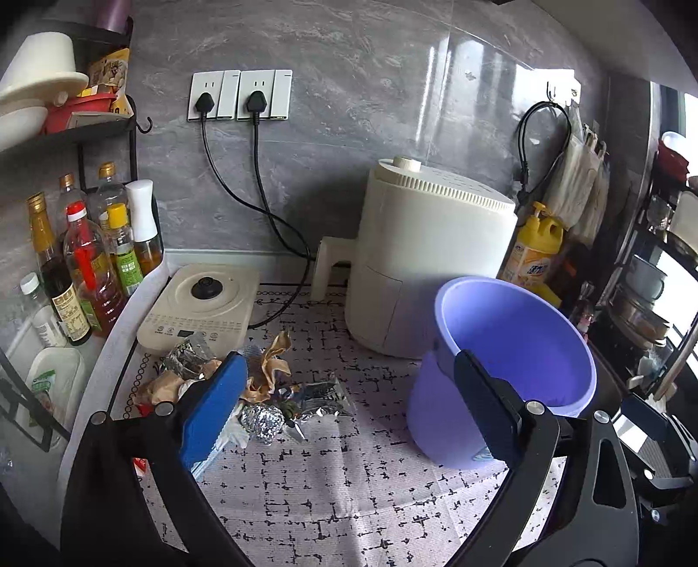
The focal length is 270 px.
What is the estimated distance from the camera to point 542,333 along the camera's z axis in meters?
0.26

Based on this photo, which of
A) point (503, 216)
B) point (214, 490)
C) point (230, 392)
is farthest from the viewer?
point (503, 216)

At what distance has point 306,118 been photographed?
383 mm

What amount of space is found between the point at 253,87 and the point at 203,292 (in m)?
0.35

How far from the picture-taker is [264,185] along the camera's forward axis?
43.3 centimetres

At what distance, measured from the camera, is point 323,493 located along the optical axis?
206mm

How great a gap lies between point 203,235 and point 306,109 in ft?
0.98

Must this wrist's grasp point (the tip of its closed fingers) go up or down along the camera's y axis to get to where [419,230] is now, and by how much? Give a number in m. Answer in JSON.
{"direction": "up", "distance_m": 0.088}

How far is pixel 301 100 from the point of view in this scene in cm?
36.3

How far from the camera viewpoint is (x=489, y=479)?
22.0 cm

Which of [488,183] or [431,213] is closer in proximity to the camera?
[431,213]

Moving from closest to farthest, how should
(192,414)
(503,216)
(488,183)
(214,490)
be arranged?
(192,414), (214,490), (503,216), (488,183)

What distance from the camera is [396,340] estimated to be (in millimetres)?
361

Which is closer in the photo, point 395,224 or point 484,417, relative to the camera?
point 484,417

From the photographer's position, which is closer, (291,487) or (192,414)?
(192,414)

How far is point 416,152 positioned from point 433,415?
426 millimetres

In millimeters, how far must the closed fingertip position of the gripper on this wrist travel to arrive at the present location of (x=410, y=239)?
189

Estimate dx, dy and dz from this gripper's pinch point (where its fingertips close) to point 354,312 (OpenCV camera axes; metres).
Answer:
(0.010, 0.013, 0.255)

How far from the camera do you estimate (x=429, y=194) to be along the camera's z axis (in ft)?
0.84

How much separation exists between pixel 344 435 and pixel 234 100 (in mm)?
505

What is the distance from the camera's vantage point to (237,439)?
0.22 meters

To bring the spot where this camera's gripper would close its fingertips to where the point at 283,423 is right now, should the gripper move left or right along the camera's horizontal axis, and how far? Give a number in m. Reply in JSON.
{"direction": "left", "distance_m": 0.072}

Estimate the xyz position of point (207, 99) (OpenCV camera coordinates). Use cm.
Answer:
(-22.7, -28.9, 31.4)

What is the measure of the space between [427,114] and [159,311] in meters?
0.56

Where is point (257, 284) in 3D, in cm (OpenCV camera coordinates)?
(-15.9, 0.8, 45.4)

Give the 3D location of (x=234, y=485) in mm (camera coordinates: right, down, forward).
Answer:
(-116, 210, 194)

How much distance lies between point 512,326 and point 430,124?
0.37 meters
